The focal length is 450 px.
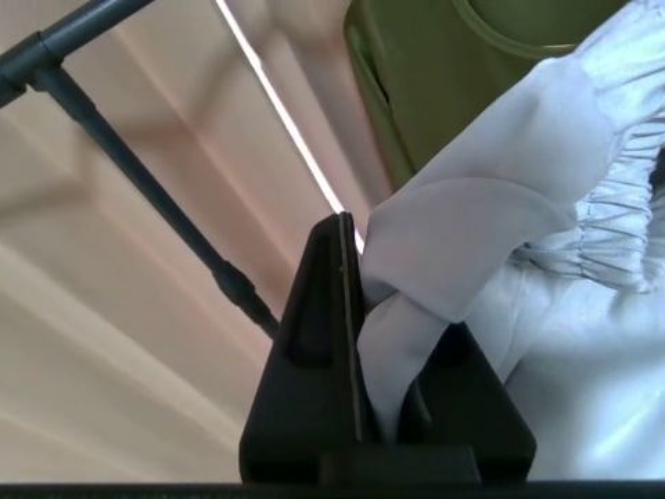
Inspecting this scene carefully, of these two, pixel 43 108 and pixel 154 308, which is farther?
pixel 154 308

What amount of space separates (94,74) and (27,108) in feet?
0.26

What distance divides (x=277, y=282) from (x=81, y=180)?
0.35 metres

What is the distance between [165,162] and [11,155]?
164 millimetres

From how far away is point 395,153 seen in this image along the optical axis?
2.234 ft

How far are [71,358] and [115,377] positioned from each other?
0.276ft

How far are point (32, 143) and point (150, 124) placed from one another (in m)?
0.13

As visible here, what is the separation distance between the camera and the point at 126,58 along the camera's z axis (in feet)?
1.57

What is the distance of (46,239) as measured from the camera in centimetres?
55.6

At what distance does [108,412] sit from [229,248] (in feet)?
1.22

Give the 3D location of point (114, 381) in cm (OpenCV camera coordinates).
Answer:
(-34.9, 21.2, 71.7)

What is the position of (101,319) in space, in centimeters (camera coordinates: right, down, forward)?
(-33.5, 10.1, 65.1)

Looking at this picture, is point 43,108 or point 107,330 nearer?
point 43,108

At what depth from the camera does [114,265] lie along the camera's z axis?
0.61 meters

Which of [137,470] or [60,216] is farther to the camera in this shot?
[137,470]

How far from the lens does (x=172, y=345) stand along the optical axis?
2.447 ft

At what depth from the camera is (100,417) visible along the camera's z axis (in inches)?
30.40

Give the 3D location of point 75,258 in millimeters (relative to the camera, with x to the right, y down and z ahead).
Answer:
(-337, 12, 588)

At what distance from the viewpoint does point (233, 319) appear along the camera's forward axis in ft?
2.57

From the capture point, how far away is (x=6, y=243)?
0.54m

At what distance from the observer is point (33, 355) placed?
25.04 inches
